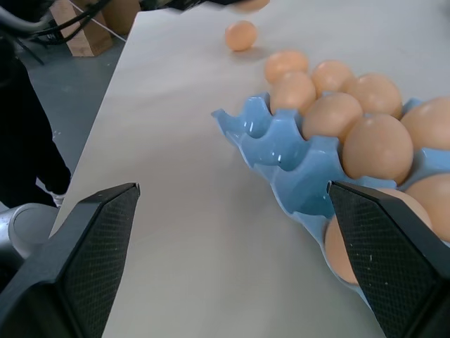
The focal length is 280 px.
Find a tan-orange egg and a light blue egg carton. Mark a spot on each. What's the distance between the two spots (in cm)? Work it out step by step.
Tan-orange egg: pixel (286, 61), depth ≈ 30.3 cm
Light blue egg carton: pixel (299, 167), depth ≈ 17.3 cm
Gap in the image plane ≈ 11.8 cm
Depth gap = 30.3 − 17.3 = 13.0 cm
Straight-line distance = √(gap in the image plane² + depth gap²) = √(11.8² + 13.0²) = 17.6 cm
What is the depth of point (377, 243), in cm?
7.3
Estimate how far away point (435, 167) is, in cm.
16.3
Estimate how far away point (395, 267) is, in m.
0.066
